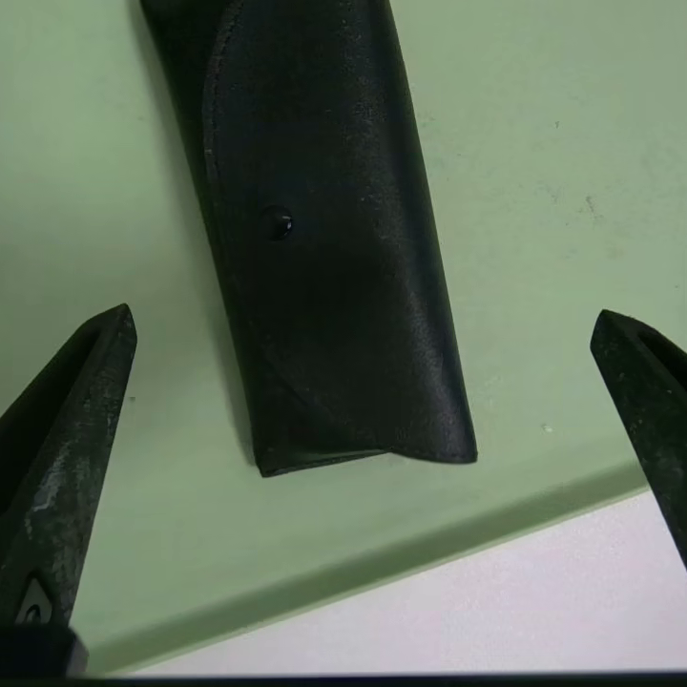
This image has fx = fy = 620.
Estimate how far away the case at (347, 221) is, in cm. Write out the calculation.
Actual size ≈ 6.8 cm
Opposite edges: (211, 253), (430, 203)
Size in pixels = √((430 − 211)² + (253 − 203)²) = 225 px
Depth = focal length × actual size ÷ size in pixels = 620 × 6.8 ÷ 225 = 18.7 cm
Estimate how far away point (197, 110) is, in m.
0.178
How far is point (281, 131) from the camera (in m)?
0.175
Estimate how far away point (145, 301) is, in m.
0.203
